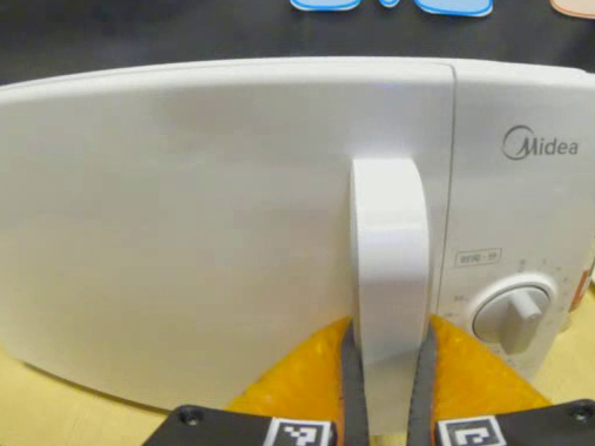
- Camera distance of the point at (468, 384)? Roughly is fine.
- 4 inches
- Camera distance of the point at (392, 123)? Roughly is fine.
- 5 inches
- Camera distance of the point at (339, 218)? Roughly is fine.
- 5 inches
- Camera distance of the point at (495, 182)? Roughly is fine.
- 5 inches
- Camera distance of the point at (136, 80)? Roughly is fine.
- 5 inches
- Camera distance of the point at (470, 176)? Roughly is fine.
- 5 inches
